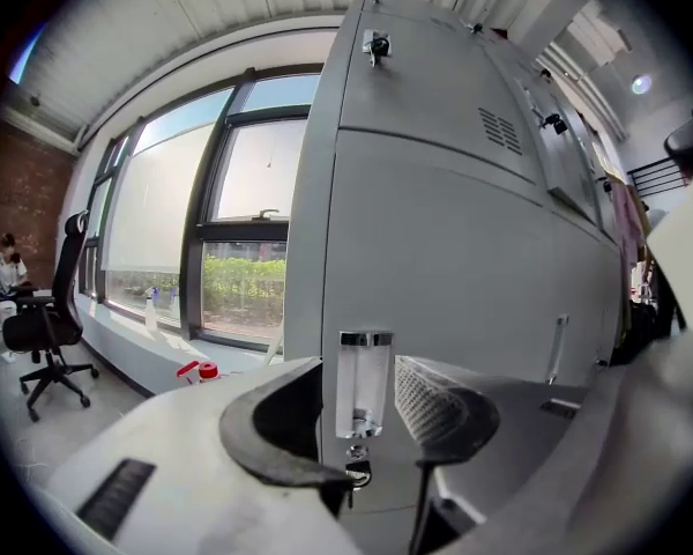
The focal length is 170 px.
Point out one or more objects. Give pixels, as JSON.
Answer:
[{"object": "locker door", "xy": [471, 285]}]

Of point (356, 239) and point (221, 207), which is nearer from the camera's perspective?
point (356, 239)

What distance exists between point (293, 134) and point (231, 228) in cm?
70.2

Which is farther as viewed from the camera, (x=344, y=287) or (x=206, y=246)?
(x=206, y=246)

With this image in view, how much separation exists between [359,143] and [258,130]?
1371 mm

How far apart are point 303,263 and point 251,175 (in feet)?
3.869

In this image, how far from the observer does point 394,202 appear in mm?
116

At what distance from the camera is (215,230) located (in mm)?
923

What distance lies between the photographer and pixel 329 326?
0.380 feet

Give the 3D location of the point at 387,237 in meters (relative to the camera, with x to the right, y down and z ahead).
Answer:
(0.028, -0.027, 0.115)

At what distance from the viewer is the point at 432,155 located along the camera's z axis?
0.116 meters

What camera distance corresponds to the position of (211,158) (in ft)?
2.899

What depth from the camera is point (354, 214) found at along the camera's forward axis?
116 mm

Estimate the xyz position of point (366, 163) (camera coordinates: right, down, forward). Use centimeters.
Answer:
(1.4, -8.5, 11.6)

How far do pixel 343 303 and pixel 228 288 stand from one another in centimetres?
113.4

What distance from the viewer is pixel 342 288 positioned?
0.117 meters

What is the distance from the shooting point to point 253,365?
0.767 m
